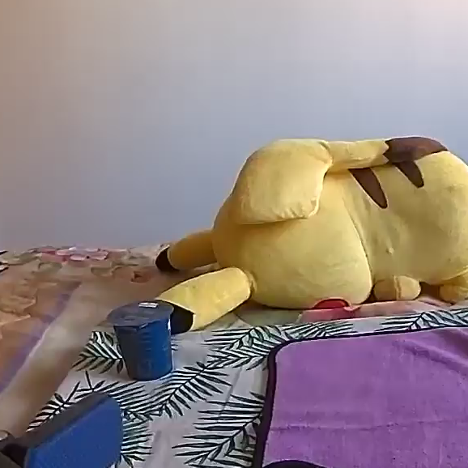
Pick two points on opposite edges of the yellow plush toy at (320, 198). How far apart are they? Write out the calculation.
Real size ≈ 21.3 cm
Endpoints: (314, 140), (331, 299)
Apparent size = √((331 − 314)² + (299 − 140)²) = 160 px
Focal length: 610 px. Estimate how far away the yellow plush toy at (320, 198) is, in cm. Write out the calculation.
Depth = focal length × real size / apparent size = 610 × 21.3 / 160 = 81.2 cm
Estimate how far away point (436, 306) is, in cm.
79.5
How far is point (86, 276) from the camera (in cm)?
91.3
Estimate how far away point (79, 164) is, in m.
1.77
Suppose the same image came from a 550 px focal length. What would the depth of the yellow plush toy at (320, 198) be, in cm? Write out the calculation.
Depth = focal length × real size / apparent size = 550 × 21.3 / 160 = 73.2 cm
